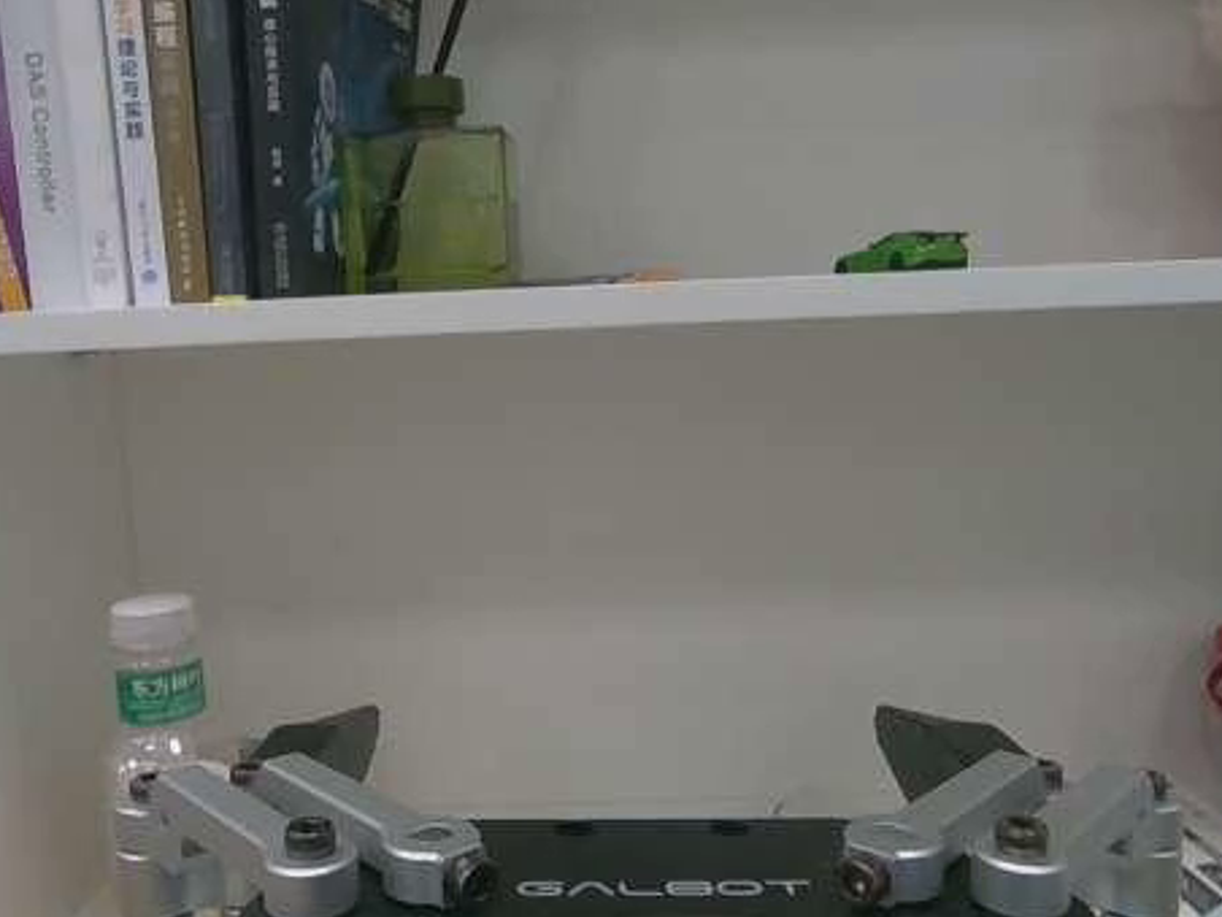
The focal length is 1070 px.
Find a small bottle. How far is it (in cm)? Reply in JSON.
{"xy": [428, 204], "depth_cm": 56.7}
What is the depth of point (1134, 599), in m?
0.716
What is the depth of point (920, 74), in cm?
66.9
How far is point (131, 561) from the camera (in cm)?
71.7
